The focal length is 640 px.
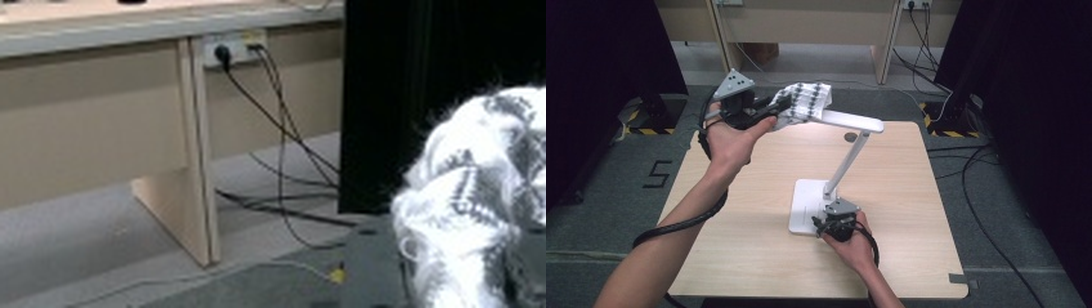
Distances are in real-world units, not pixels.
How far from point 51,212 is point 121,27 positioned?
3.125ft

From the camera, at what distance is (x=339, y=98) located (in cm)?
186.2

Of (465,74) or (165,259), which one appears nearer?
(465,74)

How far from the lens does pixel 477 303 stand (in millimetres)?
83

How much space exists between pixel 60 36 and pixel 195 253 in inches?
29.48

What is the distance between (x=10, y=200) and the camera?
5.097 feet

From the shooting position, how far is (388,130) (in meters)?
1.610

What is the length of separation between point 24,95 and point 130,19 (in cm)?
27.6

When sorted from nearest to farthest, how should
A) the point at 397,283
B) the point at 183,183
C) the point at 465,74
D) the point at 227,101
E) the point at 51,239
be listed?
1. the point at 397,283
2. the point at 465,74
3. the point at 227,101
4. the point at 183,183
5. the point at 51,239

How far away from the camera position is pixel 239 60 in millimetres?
1681

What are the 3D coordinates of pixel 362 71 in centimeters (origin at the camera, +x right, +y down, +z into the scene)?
(21.7, -19.6, 153.4)

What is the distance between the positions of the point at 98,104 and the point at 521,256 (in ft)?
5.094

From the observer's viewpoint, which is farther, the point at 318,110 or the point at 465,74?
the point at 318,110

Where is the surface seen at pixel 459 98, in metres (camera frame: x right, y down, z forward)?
(0.441, -0.134, 1.477)

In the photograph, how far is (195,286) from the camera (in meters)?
1.807

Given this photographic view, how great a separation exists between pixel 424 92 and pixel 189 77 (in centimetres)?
57.6

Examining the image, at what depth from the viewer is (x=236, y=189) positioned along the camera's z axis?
2.281 metres

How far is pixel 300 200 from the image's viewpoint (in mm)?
2198

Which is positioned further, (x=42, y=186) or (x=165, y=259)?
(x=165, y=259)

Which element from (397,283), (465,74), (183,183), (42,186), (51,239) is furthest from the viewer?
(51,239)

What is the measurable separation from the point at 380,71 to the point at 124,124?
623 mm

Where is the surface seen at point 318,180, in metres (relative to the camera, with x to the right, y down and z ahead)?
(0.167, 0.095, 2.288)

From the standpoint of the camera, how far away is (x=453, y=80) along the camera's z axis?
4.835ft
